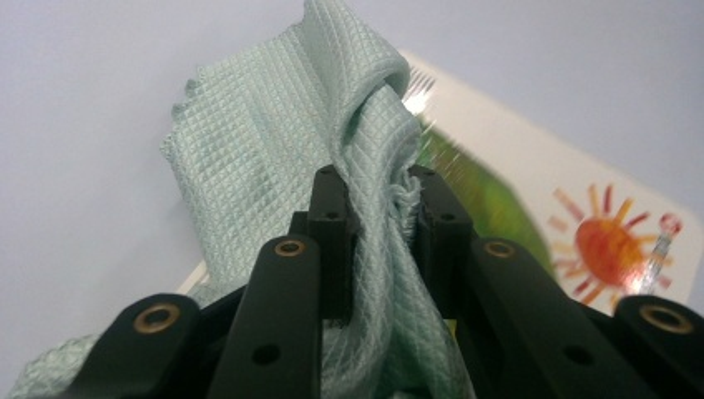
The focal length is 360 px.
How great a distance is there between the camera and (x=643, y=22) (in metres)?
0.17

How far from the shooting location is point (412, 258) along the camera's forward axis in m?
0.09

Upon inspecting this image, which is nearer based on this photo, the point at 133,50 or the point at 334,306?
the point at 334,306

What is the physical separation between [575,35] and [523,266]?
0.14 m

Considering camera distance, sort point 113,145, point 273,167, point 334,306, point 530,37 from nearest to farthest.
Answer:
point 334,306, point 273,167, point 113,145, point 530,37

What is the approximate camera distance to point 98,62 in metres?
0.15

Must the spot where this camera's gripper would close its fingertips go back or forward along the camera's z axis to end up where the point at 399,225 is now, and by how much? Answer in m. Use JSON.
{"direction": "back", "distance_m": 0.023}

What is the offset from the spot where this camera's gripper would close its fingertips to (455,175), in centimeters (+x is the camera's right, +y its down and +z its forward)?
(2.7, -1.6, 1.2)

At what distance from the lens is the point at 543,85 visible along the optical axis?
0.15 metres

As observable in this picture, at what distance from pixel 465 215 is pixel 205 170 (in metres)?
0.08

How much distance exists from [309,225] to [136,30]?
0.453 feet

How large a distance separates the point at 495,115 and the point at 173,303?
0.418ft

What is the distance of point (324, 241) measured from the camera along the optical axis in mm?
78

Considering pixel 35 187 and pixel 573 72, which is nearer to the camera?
pixel 35 187

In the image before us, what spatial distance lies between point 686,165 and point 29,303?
0.24m

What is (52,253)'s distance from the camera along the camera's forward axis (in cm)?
12.1

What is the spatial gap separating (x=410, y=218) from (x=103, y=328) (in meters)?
0.10

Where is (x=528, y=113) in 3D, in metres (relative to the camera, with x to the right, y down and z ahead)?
(0.072, -0.035, 0.146)

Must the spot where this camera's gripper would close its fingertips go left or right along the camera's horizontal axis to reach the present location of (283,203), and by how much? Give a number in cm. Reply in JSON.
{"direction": "left", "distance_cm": 3.0}

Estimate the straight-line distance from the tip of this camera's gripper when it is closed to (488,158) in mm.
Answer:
48

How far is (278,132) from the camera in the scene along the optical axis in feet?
0.41

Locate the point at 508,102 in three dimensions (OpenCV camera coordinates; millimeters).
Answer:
(64, -40, 147)

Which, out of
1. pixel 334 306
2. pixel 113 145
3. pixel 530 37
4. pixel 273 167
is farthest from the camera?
pixel 530 37

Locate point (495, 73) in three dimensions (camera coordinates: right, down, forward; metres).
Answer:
(0.061, -0.053, 0.152)

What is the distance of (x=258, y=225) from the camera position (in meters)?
0.10

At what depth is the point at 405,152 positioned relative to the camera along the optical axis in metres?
0.10

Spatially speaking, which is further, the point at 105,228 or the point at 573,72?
the point at 573,72
